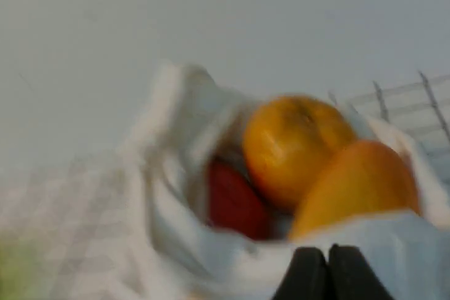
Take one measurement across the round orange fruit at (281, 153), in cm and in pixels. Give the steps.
Real span ~ 7.6 cm
Edge pixels: (254, 186), (325, 103)
Span in the image = sqrt((325 - 254)**2 + (186 - 103)**2) = 109 px
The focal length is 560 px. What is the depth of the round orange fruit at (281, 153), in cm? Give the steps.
Depth = focal length * real span / span in the image = 560 * 7.6 / 109 = 39.0 cm
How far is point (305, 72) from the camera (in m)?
0.568
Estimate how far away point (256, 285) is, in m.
0.290
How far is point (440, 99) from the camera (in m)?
0.516
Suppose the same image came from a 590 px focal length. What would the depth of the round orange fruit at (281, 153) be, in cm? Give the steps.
Depth = focal length * real span / span in the image = 590 * 7.6 / 109 = 41.1 cm
